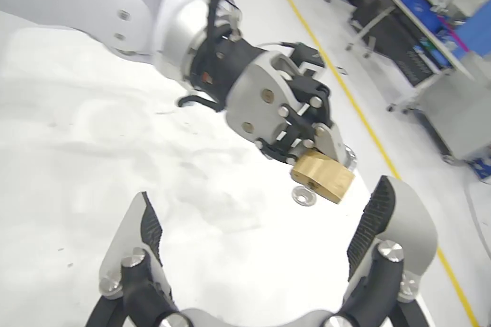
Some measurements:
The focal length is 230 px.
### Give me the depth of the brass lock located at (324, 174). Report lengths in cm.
18.0 cm

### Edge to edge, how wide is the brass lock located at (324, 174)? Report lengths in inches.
1.2 in

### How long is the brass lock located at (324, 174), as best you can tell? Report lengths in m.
0.046 m

